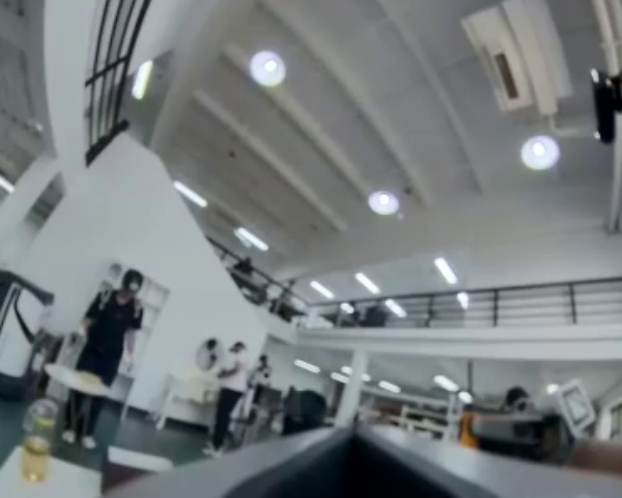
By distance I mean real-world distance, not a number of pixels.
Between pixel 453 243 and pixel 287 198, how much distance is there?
472.7cm

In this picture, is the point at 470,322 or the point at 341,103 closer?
the point at 470,322

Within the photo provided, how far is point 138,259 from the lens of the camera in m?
3.33

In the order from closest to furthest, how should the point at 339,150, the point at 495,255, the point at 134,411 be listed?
1. the point at 134,411
2. the point at 495,255
3. the point at 339,150

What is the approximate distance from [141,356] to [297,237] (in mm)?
6384

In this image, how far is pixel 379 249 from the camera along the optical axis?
250.86 inches

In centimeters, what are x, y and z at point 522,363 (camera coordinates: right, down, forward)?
(342.0, 172.8, 294.4)

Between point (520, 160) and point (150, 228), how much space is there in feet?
21.28

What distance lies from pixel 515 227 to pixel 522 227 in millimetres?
132

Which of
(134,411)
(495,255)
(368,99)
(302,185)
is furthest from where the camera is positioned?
(302,185)

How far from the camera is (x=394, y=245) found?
6.03 meters

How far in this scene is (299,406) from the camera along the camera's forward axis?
4.636 feet

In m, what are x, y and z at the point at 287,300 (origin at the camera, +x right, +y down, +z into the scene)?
(-0.713, 1.514, 7.370)

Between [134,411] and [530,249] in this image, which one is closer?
[134,411]

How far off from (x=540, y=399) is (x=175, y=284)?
412.0 centimetres

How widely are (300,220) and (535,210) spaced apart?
6.26 metres

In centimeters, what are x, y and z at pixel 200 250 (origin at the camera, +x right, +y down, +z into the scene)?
(-177.9, -1.3, 402.4)

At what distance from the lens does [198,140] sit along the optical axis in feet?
21.99

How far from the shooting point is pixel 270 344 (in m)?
6.78

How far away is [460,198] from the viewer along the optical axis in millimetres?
5277

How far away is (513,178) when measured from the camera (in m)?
4.25

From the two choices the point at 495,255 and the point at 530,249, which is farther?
the point at 495,255

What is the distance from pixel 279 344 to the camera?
272.63 inches
